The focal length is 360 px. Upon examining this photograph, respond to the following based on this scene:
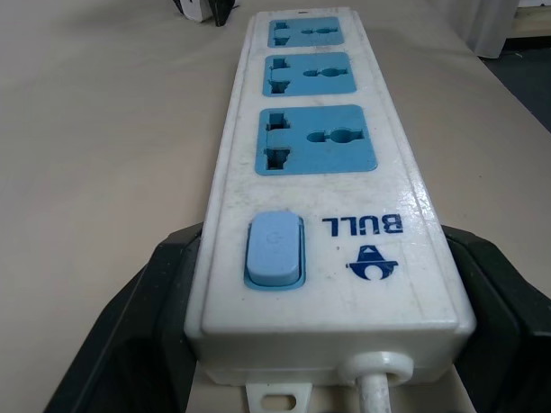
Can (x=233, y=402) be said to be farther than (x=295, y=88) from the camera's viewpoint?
No

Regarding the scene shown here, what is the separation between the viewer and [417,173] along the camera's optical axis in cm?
9.1

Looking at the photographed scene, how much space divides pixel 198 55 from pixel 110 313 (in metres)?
0.200

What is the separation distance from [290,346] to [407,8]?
28.0 cm

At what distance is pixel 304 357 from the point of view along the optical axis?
7.2 centimetres

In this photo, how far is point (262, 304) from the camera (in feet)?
0.226

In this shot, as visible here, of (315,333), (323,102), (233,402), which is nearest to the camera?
(315,333)

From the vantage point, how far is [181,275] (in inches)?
2.84

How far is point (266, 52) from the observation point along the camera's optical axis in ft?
0.493

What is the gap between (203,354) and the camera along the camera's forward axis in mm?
72

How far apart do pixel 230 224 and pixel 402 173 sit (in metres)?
0.046

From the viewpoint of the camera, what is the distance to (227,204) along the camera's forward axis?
0.088 m

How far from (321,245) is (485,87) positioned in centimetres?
16.2

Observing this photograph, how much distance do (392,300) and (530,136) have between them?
134 millimetres

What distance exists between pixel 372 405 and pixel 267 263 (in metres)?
0.034

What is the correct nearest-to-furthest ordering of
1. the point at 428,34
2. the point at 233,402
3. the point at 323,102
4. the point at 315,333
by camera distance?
the point at 315,333 → the point at 233,402 → the point at 323,102 → the point at 428,34

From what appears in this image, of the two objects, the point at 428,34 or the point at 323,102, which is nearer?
the point at 323,102

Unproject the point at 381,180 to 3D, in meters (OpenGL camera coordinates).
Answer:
(0.027, 0.007, -0.090)

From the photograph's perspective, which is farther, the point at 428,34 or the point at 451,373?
the point at 428,34

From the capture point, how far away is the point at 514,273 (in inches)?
2.62

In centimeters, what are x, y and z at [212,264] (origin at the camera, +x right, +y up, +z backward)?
(-1.3, -1.2, -7.5)

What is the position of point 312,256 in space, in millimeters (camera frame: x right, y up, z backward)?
(8, -11, -75)

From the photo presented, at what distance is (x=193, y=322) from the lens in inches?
2.69
